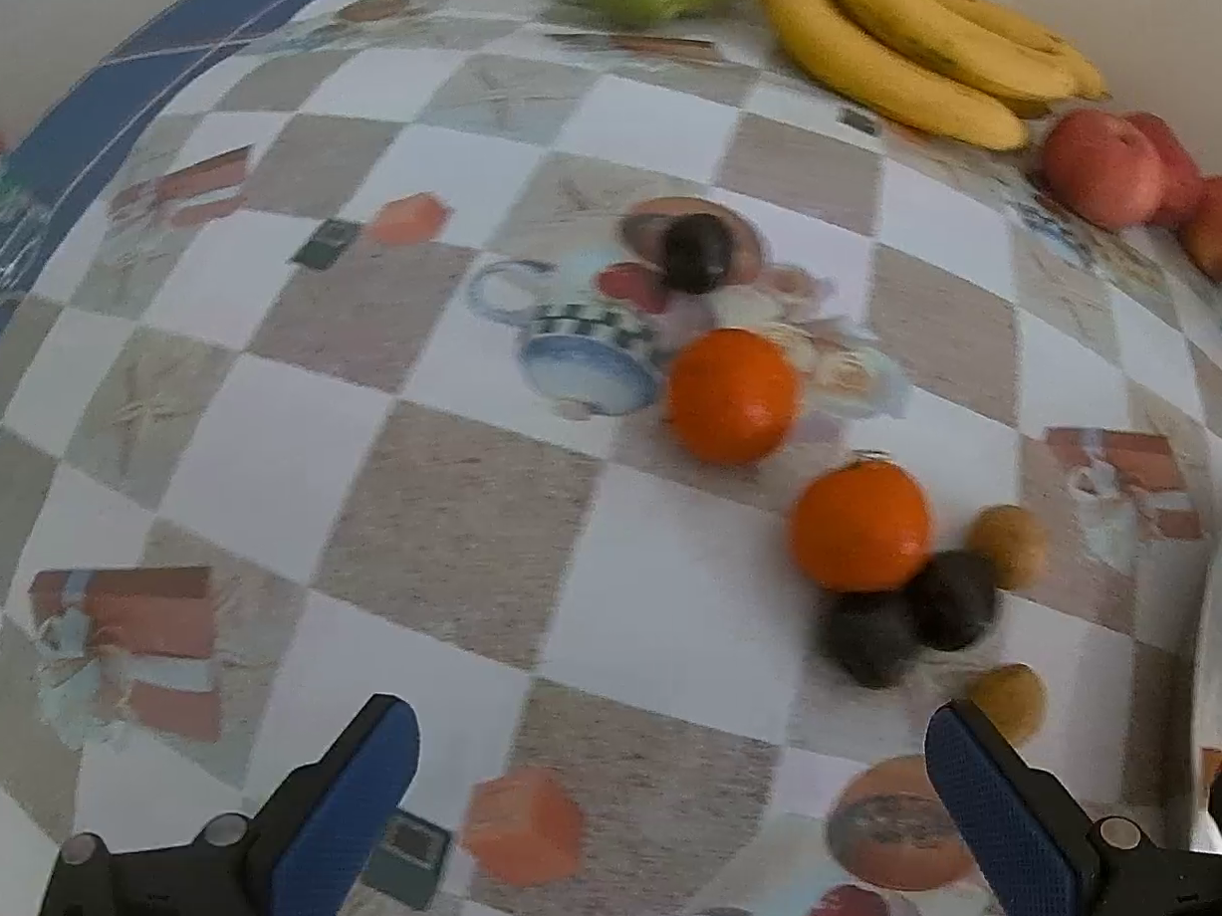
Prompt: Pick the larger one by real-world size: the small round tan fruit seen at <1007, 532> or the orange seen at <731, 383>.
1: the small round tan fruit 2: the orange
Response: 2

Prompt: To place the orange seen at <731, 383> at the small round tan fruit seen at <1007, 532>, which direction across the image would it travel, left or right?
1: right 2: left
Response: 1

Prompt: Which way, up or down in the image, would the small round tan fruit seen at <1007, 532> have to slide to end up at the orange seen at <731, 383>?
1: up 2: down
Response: 1

